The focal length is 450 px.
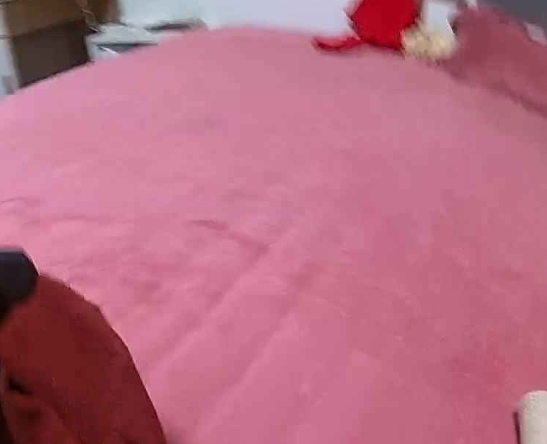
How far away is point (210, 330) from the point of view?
0.252 m

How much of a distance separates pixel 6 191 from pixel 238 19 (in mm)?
1545

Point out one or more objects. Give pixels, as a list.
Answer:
- dark red garment [23,425]

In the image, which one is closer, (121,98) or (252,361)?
(252,361)

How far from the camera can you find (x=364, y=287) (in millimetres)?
295

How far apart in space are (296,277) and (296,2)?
1.567 metres

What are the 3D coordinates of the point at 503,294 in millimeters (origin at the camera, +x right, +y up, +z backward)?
(172, -40, -306)

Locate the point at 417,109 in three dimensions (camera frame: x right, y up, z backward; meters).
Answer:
(0.234, 0.188, -0.698)

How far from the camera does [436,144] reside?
56.0cm

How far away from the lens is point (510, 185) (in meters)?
0.484

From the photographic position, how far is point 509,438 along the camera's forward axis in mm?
201

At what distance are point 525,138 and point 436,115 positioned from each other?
0.159 metres

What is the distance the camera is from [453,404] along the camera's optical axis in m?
0.219

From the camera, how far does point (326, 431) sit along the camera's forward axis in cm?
20.0

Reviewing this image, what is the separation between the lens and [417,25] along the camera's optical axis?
1.318 metres

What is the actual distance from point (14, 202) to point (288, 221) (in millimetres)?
255

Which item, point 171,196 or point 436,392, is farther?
point 171,196

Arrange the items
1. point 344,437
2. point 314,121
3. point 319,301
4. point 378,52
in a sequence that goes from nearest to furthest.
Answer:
point 344,437 → point 319,301 → point 314,121 → point 378,52
